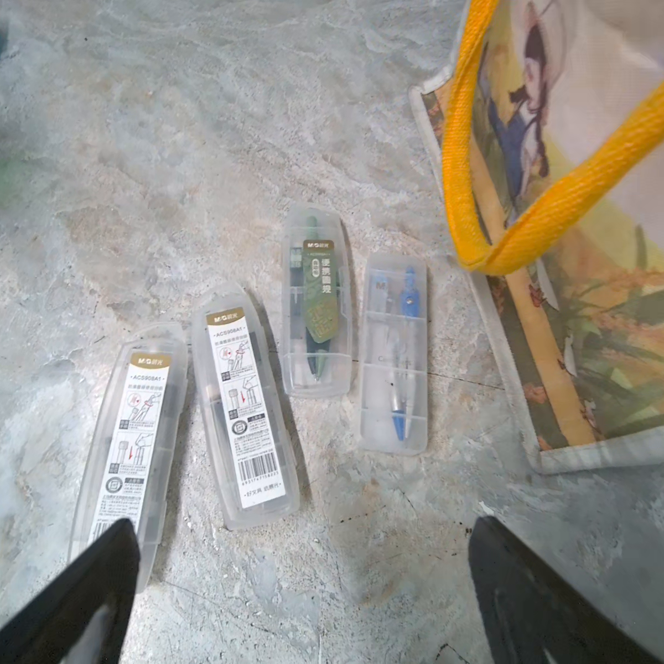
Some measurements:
State the lateral offset of the canvas bag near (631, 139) with respect to the gripper tips. Roughly is fine. -> Maybe 4 inches right.
fingertips to the canvas bag, forward component along the approach axis only? Roughly is fine. -> I'd say 3 inches.
For the canvas bag, give the up-or-down offset from the gripper's boresight in the wrist image. Roughly is fine. -> About 3 inches up.
